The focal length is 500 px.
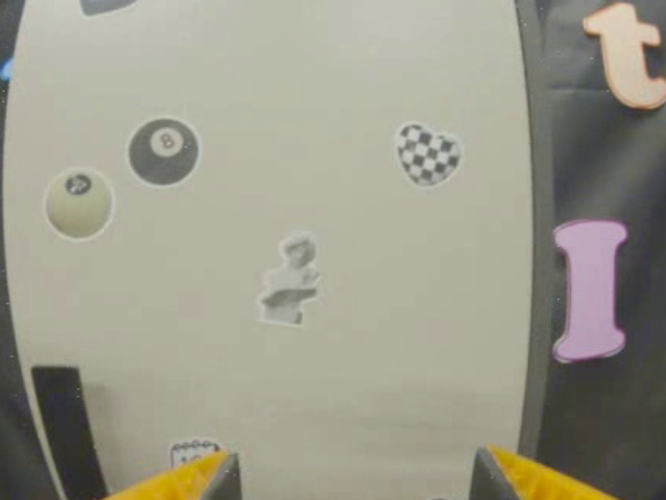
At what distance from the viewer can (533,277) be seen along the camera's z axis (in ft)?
1.14

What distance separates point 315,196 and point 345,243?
0.128 ft

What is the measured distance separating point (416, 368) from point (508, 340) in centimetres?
7.4

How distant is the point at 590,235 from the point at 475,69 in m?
0.66

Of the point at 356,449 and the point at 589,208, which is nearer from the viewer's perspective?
the point at 356,449

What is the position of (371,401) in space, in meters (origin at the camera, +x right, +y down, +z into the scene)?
(0.027, 0.120, 0.330)

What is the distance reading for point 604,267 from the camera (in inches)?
33.69

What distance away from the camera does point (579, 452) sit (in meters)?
0.89

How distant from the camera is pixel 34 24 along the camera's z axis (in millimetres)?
270

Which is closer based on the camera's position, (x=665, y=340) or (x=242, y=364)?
(x=242, y=364)

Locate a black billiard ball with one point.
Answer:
(165, 151)

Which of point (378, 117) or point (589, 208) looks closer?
point (378, 117)

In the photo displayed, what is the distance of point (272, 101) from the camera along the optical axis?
308mm

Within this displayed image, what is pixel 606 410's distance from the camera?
878 millimetres

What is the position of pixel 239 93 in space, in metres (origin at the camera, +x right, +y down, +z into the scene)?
(-0.060, -0.115, 0.304)

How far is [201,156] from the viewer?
301mm

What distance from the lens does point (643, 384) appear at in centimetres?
86.4

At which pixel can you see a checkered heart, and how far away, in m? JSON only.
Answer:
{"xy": [427, 152], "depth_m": 0.329}

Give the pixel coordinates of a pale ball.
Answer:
(79, 204)

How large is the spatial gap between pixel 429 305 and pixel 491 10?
263 mm
